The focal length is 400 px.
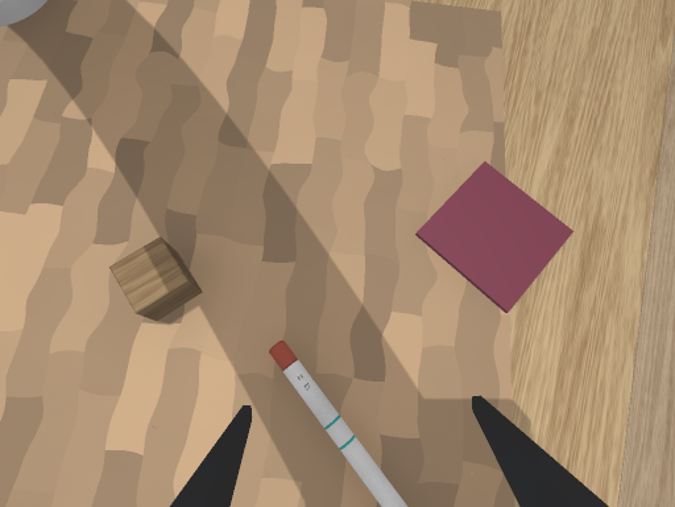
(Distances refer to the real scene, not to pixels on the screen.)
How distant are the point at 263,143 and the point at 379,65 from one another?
0.109 metres

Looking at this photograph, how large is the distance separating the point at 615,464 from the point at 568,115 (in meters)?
0.233

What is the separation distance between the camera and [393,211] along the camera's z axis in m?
0.266

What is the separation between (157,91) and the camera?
0.940 feet

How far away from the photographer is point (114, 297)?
241 mm

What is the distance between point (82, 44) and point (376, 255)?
0.879 ft

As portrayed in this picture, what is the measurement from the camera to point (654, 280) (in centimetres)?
91.0

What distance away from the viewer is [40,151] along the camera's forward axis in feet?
0.880

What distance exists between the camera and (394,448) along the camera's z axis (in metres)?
0.223

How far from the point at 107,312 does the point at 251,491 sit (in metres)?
0.132

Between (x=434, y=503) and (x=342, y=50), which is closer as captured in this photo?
(x=434, y=503)

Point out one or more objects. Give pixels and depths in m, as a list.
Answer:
- cube [156,280]: 0.214 m
- pen [336,427]: 0.215 m
- tile [495,235]: 0.260 m

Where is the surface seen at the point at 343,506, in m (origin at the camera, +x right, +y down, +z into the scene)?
(0.003, 0.135, 0.213)

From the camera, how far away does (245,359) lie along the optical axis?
23.3 cm

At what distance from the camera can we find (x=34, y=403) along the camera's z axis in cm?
22.1

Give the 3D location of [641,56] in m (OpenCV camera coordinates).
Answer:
(0.242, -0.157, 0.318)

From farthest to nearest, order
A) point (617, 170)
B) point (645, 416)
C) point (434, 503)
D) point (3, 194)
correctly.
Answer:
1. point (645, 416)
2. point (617, 170)
3. point (3, 194)
4. point (434, 503)

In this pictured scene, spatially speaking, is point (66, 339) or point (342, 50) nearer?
point (66, 339)
